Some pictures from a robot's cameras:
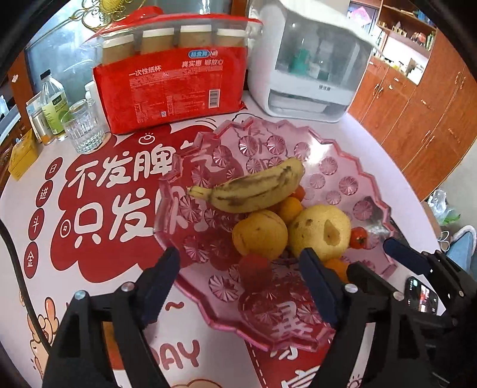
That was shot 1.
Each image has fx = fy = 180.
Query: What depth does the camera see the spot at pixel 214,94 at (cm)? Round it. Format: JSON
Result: {"result_cm": 31}
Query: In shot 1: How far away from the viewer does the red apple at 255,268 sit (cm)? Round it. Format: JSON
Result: {"result_cm": 15}
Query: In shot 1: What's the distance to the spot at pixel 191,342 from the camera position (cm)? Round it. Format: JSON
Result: {"result_cm": 14}
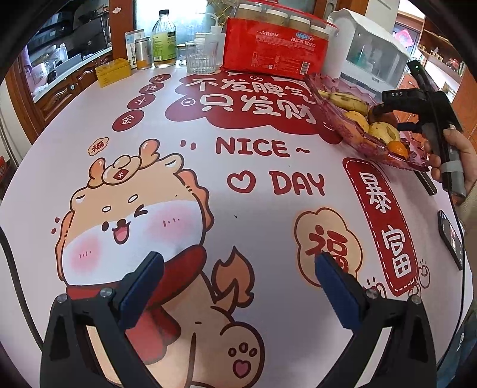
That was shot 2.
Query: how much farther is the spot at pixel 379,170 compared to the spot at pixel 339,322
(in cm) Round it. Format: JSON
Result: {"result_cm": 12}
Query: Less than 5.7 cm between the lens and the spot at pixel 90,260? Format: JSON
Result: {"result": false}
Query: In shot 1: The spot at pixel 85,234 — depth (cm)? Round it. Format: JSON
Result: {"result_cm": 19}
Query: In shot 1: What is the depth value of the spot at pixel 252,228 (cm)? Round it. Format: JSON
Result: {"result_cm": 17}
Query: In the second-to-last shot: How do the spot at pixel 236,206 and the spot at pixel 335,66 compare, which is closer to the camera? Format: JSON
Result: {"result": "spot at pixel 236,206"}
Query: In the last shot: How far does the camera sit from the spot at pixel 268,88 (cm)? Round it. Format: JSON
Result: {"result_cm": 35}
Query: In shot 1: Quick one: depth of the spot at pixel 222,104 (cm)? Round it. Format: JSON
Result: {"result_cm": 34}
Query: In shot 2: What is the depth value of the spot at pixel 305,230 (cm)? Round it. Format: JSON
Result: {"result_cm": 17}
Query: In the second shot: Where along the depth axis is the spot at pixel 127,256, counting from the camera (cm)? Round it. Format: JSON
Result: {"result_cm": 13}
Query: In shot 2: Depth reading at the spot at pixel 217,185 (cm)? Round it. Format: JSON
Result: {"result_cm": 18}
